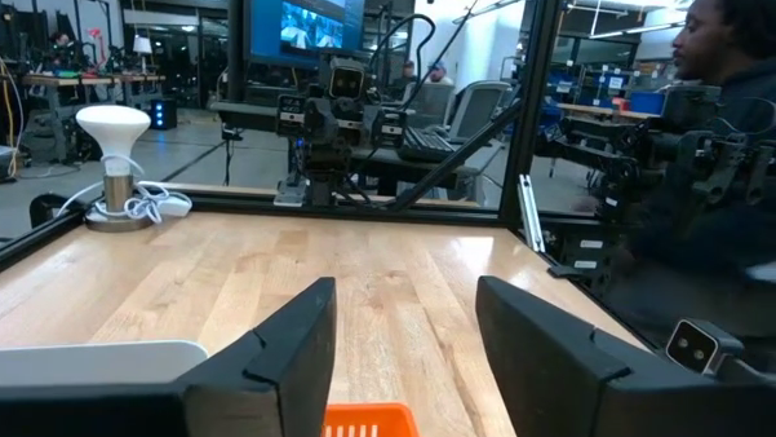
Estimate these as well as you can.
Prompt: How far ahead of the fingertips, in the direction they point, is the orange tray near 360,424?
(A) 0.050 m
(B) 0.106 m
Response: (B)

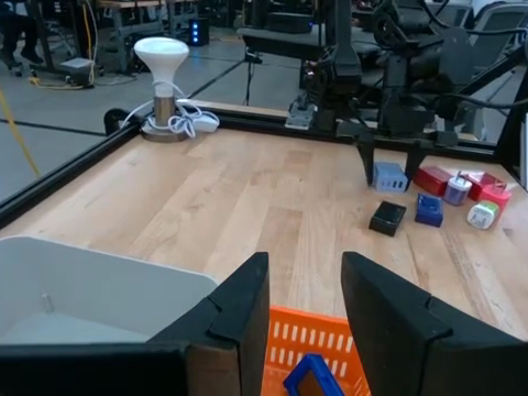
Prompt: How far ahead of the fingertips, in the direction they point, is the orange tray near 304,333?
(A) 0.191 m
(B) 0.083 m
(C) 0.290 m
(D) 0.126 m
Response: (D)

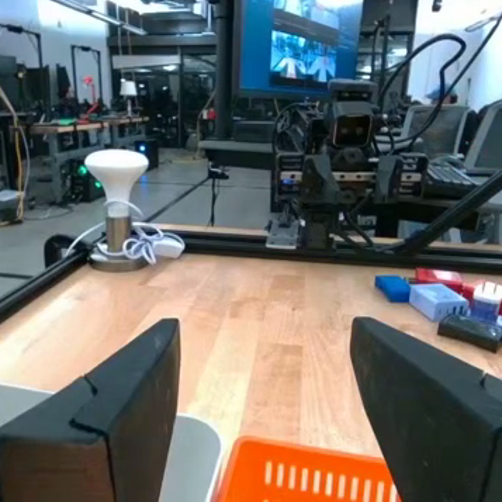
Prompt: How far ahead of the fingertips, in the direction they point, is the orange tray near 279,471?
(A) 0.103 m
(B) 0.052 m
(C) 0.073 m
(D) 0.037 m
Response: (A)

